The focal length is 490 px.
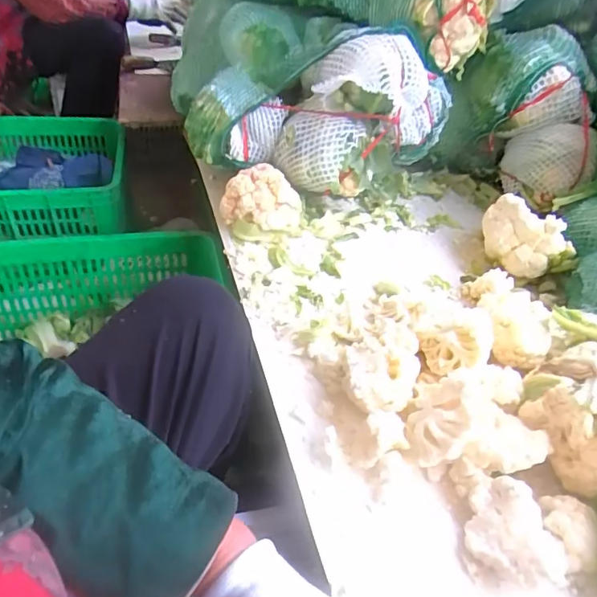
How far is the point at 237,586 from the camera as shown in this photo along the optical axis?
12.76 inches

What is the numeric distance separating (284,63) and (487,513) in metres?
0.761

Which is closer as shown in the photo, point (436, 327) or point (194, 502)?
point (194, 502)

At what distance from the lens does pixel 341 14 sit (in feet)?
2.936

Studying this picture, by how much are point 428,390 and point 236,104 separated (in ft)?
1.811

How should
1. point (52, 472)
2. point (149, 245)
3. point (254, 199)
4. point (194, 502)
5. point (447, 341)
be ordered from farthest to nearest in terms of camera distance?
point (149, 245) > point (254, 199) > point (447, 341) > point (194, 502) > point (52, 472)

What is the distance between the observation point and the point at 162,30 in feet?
4.849

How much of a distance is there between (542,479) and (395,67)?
0.583 meters

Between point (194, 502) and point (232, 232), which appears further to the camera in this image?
point (232, 232)

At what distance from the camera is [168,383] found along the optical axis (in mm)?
472

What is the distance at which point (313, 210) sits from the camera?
85.8 cm

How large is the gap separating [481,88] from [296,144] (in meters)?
0.417

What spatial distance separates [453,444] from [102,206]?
0.851m

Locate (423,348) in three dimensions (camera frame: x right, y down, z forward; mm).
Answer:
(154, 61, 617)

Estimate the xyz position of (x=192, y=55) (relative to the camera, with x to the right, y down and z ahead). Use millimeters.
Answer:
(-236, -541, 1085)

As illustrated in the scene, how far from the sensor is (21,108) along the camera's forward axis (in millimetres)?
1451

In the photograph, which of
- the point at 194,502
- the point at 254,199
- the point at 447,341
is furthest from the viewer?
the point at 254,199

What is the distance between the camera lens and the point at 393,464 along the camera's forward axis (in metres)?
0.532

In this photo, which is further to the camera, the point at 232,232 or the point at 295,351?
the point at 232,232

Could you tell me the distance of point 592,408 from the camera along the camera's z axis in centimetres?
49.8

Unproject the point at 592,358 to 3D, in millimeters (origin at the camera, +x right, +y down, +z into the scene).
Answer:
(327, 67, 567)

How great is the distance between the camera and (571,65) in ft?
2.820

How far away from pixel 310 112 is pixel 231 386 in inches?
19.44
